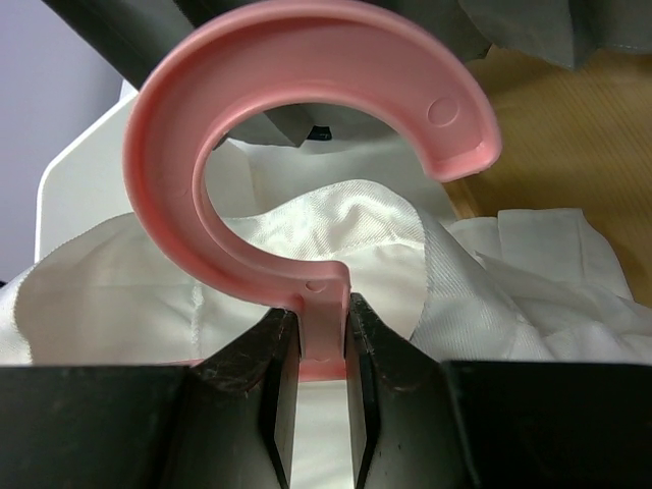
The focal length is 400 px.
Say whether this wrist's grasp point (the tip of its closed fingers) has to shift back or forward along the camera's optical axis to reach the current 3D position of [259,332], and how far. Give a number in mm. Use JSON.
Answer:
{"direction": "back", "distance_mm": 49}

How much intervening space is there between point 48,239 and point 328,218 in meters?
0.498

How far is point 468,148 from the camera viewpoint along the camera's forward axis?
98 mm

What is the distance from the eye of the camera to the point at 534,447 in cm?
3.0

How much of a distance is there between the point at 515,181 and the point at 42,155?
0.800 m

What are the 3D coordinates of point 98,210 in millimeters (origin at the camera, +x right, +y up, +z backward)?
(-329, 48, -580)

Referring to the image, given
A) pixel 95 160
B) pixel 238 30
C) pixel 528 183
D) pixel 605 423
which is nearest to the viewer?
pixel 605 423

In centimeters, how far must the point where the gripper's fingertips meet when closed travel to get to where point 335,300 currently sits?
2.9

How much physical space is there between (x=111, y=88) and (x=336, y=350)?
91.3cm

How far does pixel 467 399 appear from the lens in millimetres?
37

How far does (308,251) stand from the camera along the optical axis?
0.185m

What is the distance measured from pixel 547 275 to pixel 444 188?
0.129m

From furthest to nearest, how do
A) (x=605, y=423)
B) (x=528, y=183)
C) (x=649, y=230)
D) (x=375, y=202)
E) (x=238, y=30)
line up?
1. (x=528, y=183)
2. (x=649, y=230)
3. (x=375, y=202)
4. (x=238, y=30)
5. (x=605, y=423)

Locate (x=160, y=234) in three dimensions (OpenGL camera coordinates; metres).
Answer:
(-0.041, 0.002, -0.099)

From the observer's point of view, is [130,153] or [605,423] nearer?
[605,423]

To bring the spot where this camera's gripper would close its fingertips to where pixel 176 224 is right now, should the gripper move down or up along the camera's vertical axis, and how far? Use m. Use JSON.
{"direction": "up", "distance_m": 0.023}

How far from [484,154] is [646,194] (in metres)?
0.292

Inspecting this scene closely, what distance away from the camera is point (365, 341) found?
96 mm

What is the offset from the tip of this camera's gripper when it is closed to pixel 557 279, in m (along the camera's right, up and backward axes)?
(0.178, -0.009, -0.148)

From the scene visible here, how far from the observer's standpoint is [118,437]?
0.031 meters

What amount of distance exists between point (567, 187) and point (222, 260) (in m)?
0.323

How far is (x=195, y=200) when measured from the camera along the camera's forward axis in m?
0.101

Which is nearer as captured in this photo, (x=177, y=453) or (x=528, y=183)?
(x=177, y=453)

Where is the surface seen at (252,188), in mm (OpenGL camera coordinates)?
(-92, 69, -515)

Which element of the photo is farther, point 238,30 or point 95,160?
point 95,160

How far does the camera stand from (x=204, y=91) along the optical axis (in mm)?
86

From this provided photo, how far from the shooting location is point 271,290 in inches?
4.68
